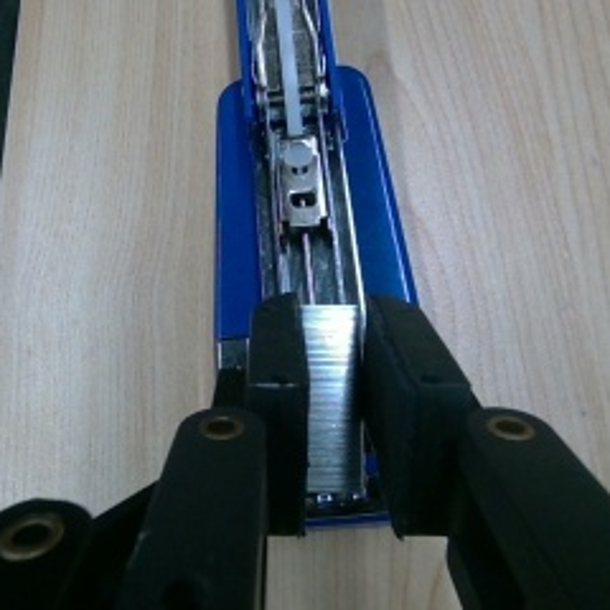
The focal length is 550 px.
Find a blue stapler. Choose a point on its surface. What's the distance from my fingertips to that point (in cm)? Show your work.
Where the fingertips would meet: at (327, 337), depth ≈ 11.2 cm
Blue stapler: at (308, 222), depth ≈ 13.6 cm
Ahead = object depth - fingertip depth = 13.6 - 11.2 = 2.4 cm
Right of the fingertips ≈ -0.3 cm
Down from the fingertips ≈ -2.7 cm
Straight-line distance = sqrt(ahead^2 + right^2 + down^2) = sqrt(2.4^2 + (-0.3)^2 + (-2.7)^2) = 3.6 cm
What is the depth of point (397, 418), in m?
0.078
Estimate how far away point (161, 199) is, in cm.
17.7
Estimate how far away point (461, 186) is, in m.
0.167
